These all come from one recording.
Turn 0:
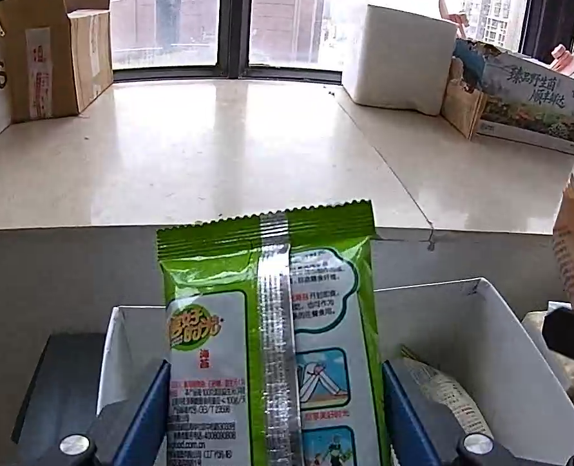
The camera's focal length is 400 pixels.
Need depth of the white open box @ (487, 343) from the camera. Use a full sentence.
The camera is separated from the white open box @ (487, 343) by 29.0 cm.
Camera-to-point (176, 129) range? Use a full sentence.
The estimated depth of point (176, 129) from the camera is 49.0 cm.
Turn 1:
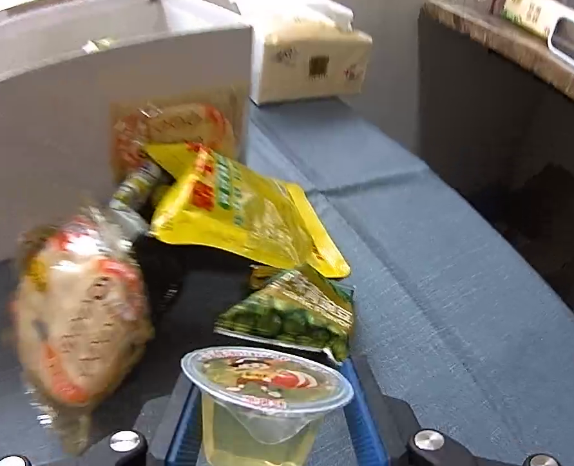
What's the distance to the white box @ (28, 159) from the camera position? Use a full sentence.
From the lens, the white box @ (28, 159) is about 19.1 cm away.
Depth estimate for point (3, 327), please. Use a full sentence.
Point (3, 327) has a depth from the camera of 18.5 cm.
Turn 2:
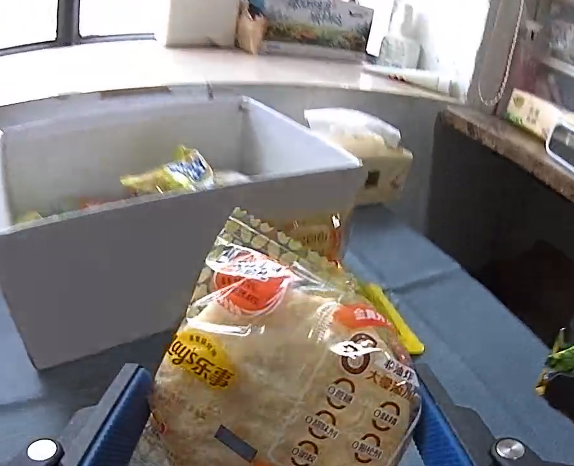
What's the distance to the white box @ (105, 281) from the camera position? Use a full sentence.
The estimated depth of the white box @ (105, 281) from the camera is 23.7 cm.
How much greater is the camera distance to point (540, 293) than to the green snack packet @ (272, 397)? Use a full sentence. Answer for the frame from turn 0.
Subtracting the depth of the green snack packet @ (272, 397) from that of point (540, 293) gives 30.9 cm.
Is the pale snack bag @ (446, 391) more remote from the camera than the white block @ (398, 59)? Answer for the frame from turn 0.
No.
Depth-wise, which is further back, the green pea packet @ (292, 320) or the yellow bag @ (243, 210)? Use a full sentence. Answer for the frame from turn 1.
Of the green pea packet @ (292, 320) and the yellow bag @ (243, 210), the one farther from the camera is the yellow bag.
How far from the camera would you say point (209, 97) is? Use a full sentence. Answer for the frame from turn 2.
Measured from the camera, point (209, 97) is 49.3 cm away.
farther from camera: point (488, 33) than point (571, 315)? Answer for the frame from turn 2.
No.
